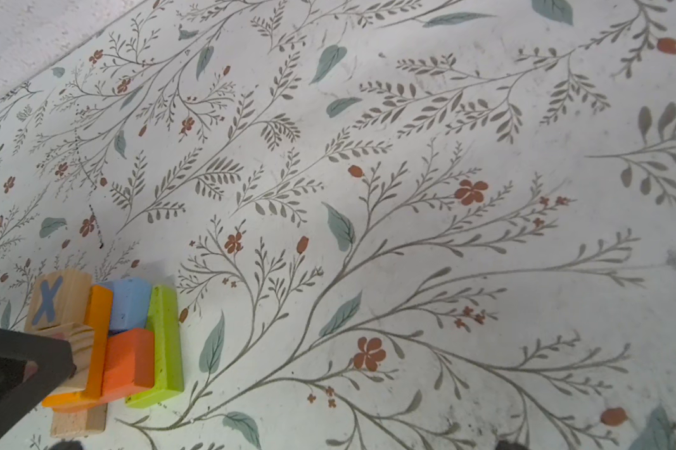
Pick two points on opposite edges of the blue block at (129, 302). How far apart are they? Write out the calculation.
Actual size ~ 2.7 cm
Endpoints: (126, 279), (133, 328)
Size in pixels = sqrt((133 - 126)**2 + (328 - 279)**2) = 49 px
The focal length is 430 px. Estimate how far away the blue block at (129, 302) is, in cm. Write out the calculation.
Depth = focal length * actual size / size in pixels = 430 * 2.7 / 49 = 23.7 cm
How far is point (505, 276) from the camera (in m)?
0.191
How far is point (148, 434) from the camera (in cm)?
24.0
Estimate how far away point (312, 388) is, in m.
0.209
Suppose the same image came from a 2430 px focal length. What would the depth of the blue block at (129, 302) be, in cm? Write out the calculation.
Depth = focal length * actual size / size in pixels = 2430 * 2.7 / 49 = 133.9 cm
